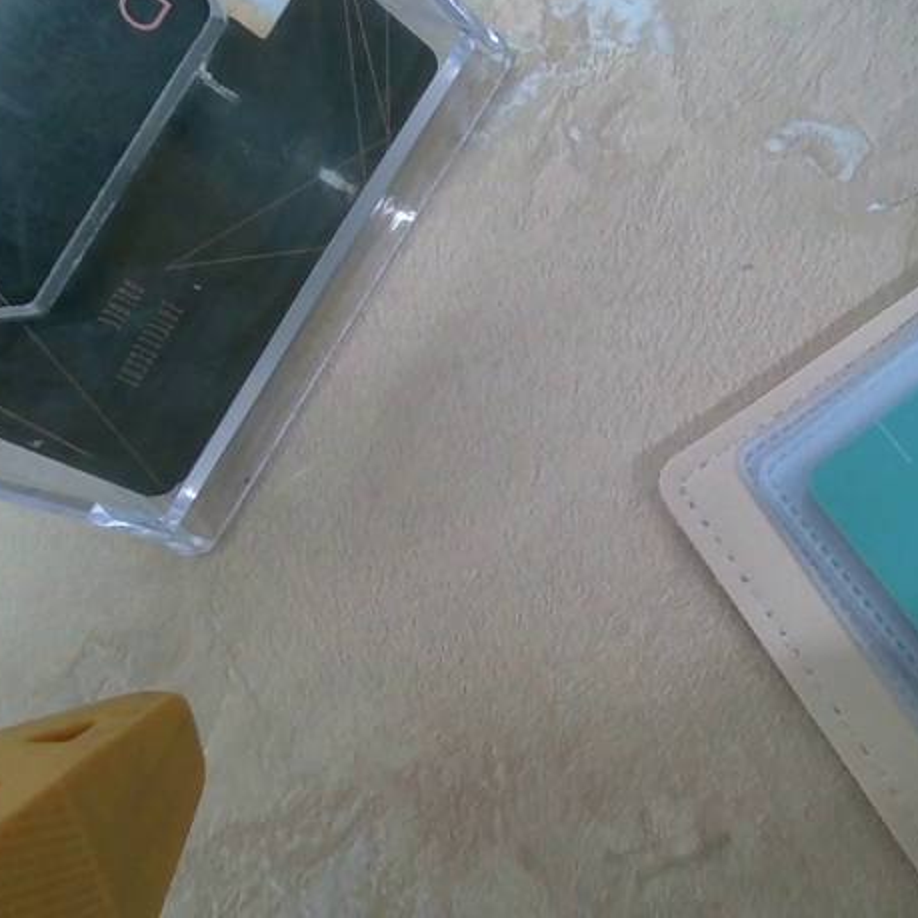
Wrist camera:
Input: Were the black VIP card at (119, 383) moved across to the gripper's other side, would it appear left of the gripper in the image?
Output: no
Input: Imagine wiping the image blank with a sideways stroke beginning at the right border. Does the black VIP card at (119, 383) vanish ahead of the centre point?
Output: no
